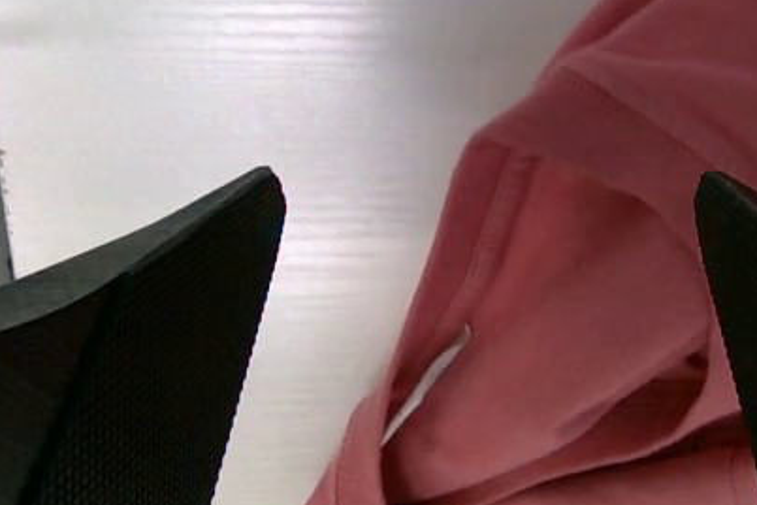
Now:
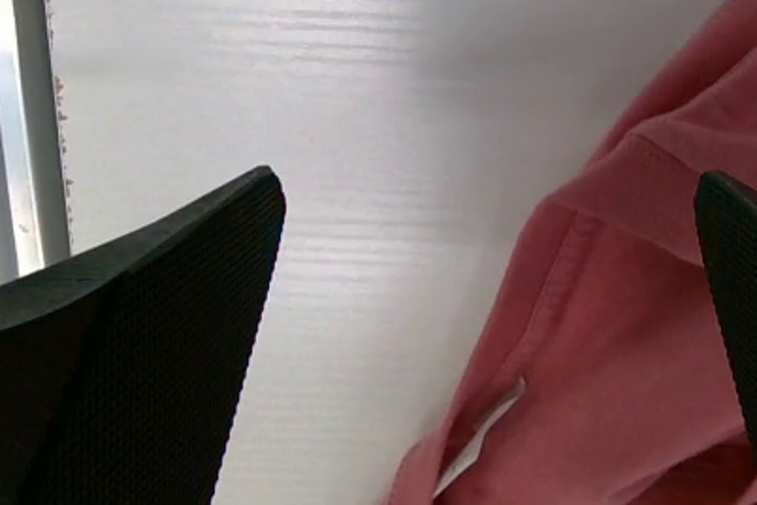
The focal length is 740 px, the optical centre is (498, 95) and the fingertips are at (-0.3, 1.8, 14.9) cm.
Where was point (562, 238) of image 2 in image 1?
[497, 177]
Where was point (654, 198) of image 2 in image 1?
[583, 129]
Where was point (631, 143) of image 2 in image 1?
[557, 75]
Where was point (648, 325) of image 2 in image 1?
[585, 259]
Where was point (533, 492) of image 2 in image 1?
[481, 436]
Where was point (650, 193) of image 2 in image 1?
[579, 123]
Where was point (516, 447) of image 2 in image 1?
[462, 393]
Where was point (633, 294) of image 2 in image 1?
[569, 229]
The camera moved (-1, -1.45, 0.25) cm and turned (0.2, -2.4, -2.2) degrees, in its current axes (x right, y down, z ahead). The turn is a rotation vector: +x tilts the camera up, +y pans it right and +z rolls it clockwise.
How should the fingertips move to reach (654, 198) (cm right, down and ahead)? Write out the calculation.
Same point in image 1: (583, 129)
Lens distortion: small
Corrected for the turn = (583, 129) rotated by (-0.2, 2.4, 2.2) degrees = (613, 136)
Parallax in y = 136 - 198 = -62 px
Pixels from centre = 136 - 95 = 41 px
Depth = (focal length · move down - pixels from centre · move ahead) / parallax = (740 · (-1.45) - 41 · 0.25) / (-62) = (-1073 - 10.25) / (-62) = -1083.25 / (-62) = 17.5 cm
Right of the camera = (x - centre x) · depth / focal length = (654 - 498) · 17.5 / 740 = 3.7 cm
Down from the camera = (y - centre y) · depth / focal length = (198 - 95) · 17.5 / 740 = 2.4 cm
From the fingertips = (right, down, depth) - fingertips = (3.7, 2.4, 17.5) - (-0.3, 1.8, 14.9) = (4.0, 0.6, 2.6) cm
Between the fingers? no
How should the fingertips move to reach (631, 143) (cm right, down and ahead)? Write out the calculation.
Same point in image 1: (557, 75)
Lens distortion: small
Corrected for the turn = (557, 75) rotated by (-0.2, 2.4, 2.2) degrees = (589, 80)
Parallax in y = 80 - 143 = -63 px
Pixels from centre = 80 - 95 = -15 px
Depth = (focal length · move down - pixels from centre · move ahead) / parallax = (740 · (-1.45) - (-15) · 0.25) / (-63) = (-1073 - (-3.75)) / (-63) = -1069.25 / (-63) = 17.0 cm
Right of the camera = (x - centre x) · depth / focal length = (631 - 498) · 17.0 / 740 = 3.1 cm
Down from the camera = (y - centre y) · depth / focal length = (143 - 95) · 17.0 / 740 = 1.1 cm
From the fingertips = (right, down, depth) - fingertips = (3.1, 1.1, 17.0) - (-0.3, 1.8, 14.9) = (3.4, -0.7, 2.1) cm
Between the fingers? no
